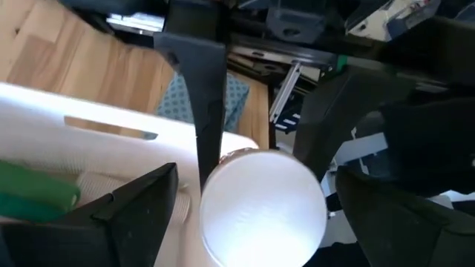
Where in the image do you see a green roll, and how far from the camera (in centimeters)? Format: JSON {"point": [37, 194], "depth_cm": 28}
